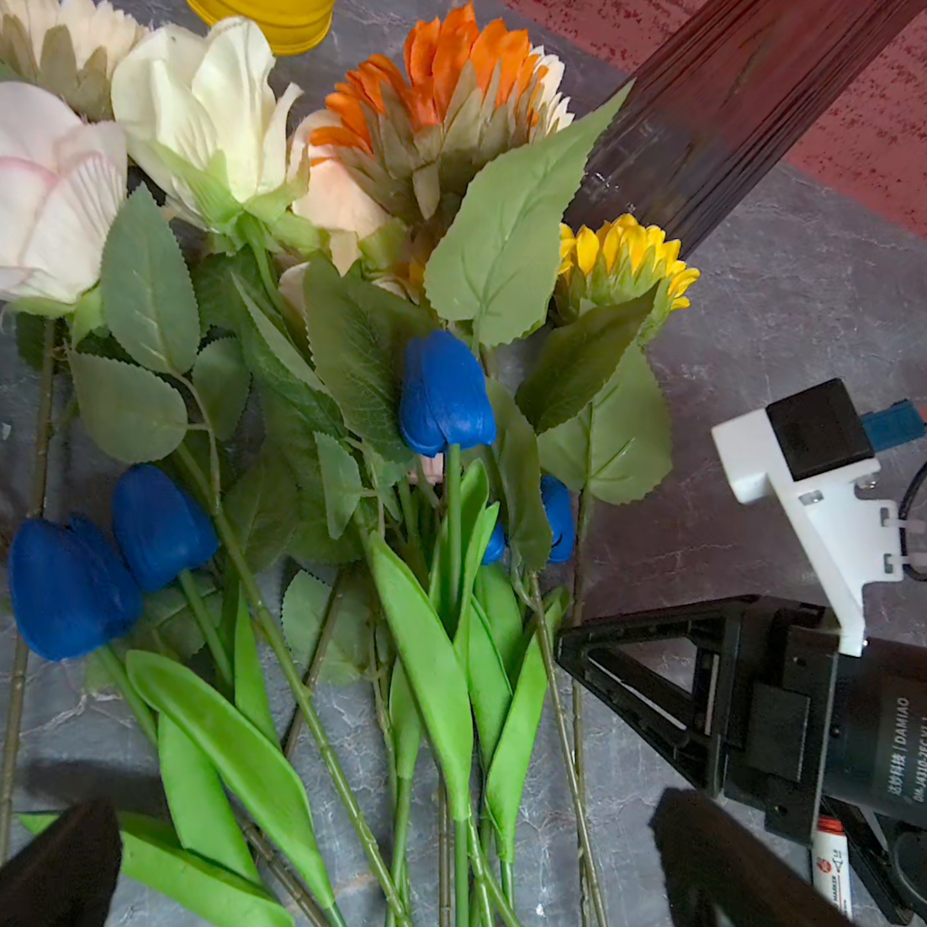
Query: how far forward must the claw go to be level with the stem at (219, 516)
Use centimeters. Leave out the unit.
Result: 13.0
Query: is the stem at (219, 516) on the gripper's right side
Result: Nope.
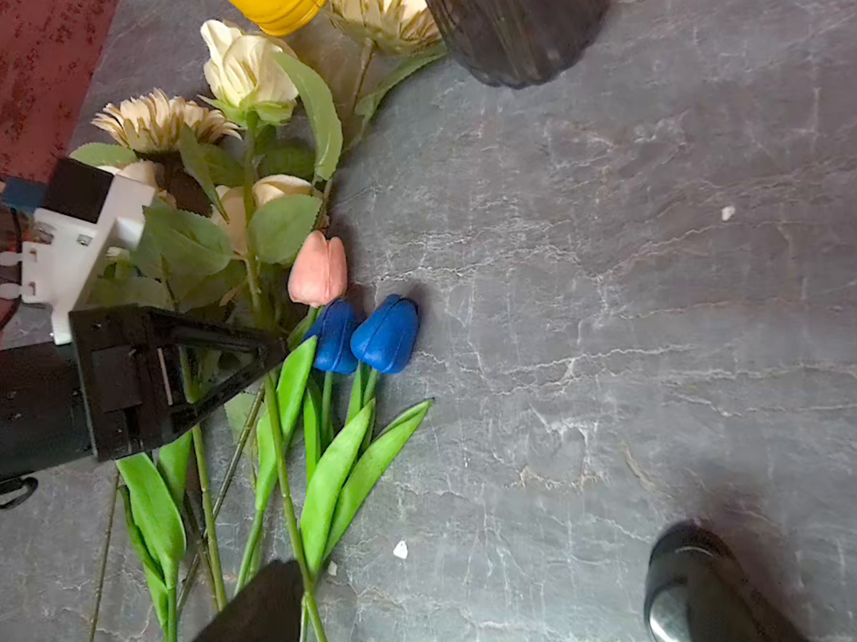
Query: how far forward must the claw go to be level with the pink tulip at (319, 274)
Use centimeters. Leave out the unit.
Result: 24.3
Query: is the pink tulip at (319, 274) on the gripper's right side
Result: Nope.
